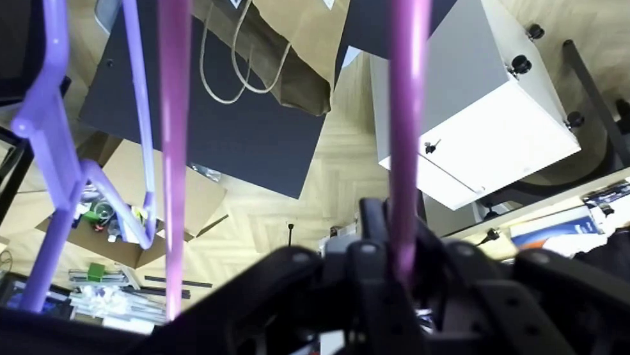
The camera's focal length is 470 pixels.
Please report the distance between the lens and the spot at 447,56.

4.8ft

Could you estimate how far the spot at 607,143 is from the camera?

6.7ft

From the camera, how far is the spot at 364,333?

0.3ft

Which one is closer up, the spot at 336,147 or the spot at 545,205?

The spot at 545,205

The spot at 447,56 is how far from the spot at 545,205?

1.8ft

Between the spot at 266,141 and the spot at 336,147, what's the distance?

4.5ft

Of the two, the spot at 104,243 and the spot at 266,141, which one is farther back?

The spot at 104,243

